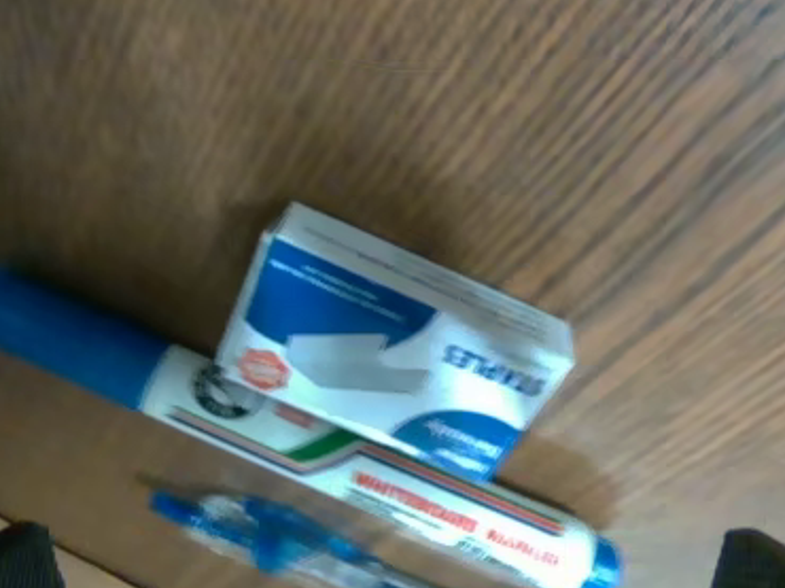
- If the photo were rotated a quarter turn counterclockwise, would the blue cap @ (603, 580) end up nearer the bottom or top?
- Top.
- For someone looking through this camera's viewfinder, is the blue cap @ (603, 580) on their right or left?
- Right.
